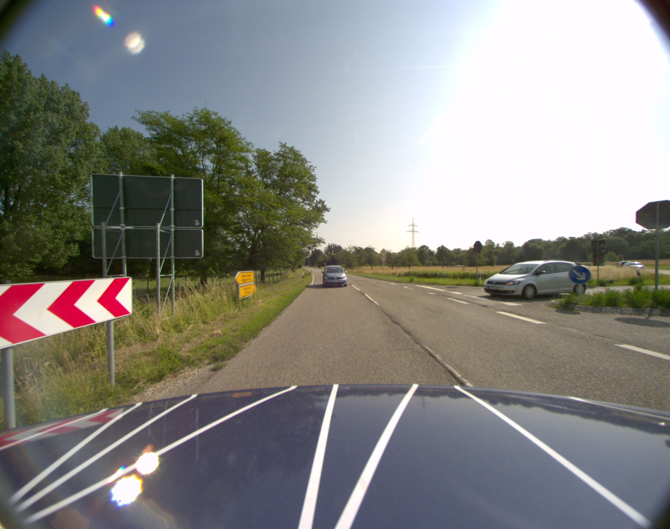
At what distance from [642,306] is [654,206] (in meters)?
3.46

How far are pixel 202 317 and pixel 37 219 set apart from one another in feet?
147

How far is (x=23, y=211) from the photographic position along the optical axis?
35300 millimetres

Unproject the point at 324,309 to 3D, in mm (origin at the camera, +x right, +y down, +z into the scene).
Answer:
(-475, 1623, 9092)

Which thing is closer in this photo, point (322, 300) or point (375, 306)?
point (375, 306)

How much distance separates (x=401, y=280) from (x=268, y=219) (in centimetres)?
1336

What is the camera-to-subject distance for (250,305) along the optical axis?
32.3 feet

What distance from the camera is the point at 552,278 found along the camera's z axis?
31.4ft

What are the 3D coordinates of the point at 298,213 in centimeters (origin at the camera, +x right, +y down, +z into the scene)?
(-380, -537, 2347)

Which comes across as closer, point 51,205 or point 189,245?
point 189,245

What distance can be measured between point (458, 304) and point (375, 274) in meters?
22.8

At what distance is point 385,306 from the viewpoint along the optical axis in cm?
935

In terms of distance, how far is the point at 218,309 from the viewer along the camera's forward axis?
299 inches

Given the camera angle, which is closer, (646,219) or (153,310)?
(153,310)

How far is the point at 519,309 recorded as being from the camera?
8.22m

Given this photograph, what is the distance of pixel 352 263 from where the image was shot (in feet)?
192

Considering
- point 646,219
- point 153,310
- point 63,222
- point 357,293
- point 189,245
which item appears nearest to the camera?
point 153,310

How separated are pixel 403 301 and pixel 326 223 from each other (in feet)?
84.4

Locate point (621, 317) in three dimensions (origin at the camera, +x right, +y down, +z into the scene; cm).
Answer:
(802, 142, 662)

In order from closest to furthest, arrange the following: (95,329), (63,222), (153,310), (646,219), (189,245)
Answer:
(95,329)
(153,310)
(189,245)
(646,219)
(63,222)

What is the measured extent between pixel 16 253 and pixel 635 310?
59831 mm

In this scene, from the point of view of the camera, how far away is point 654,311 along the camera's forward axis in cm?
669

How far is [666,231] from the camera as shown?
7.38 m
